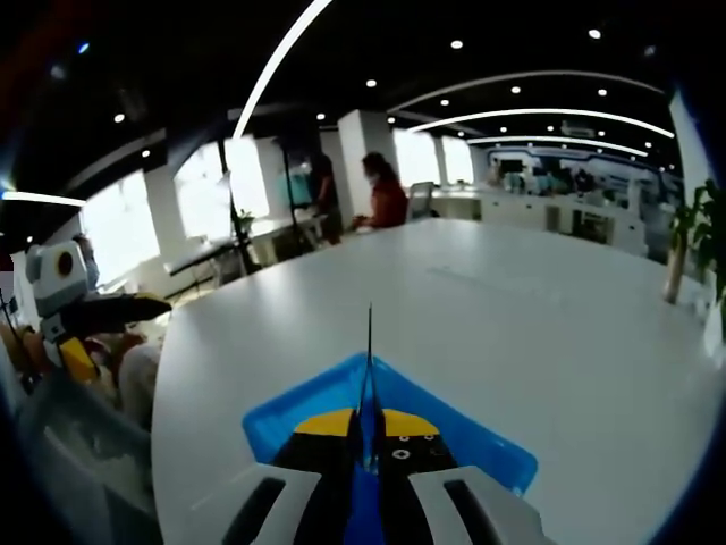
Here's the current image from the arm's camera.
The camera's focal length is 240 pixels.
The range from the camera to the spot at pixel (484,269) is 477 mm.
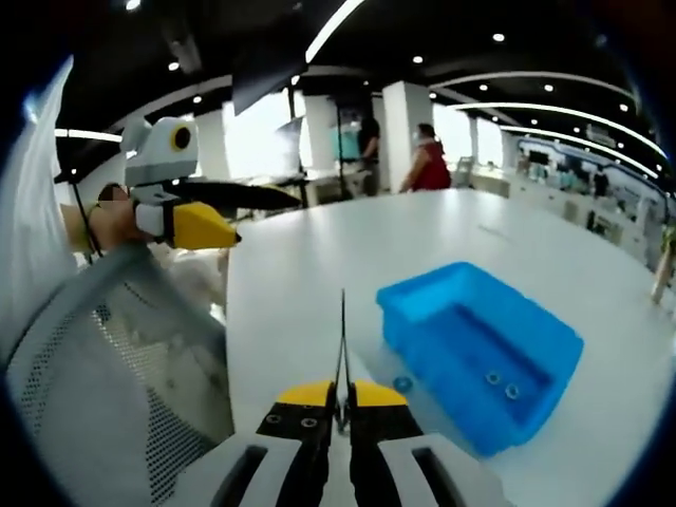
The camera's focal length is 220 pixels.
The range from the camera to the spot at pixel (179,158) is 155 mm.
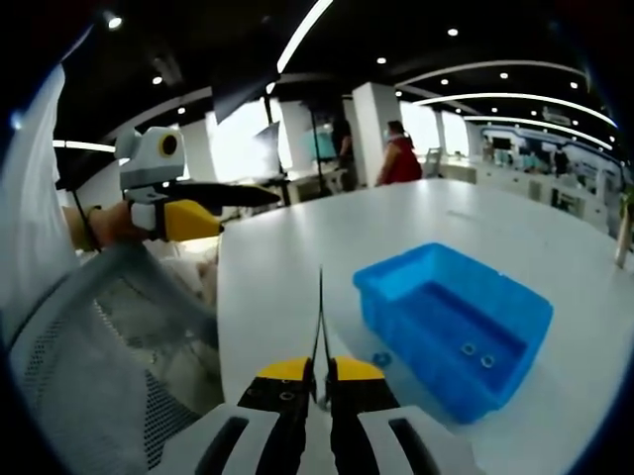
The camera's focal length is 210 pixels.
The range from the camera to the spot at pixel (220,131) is 3274 mm.
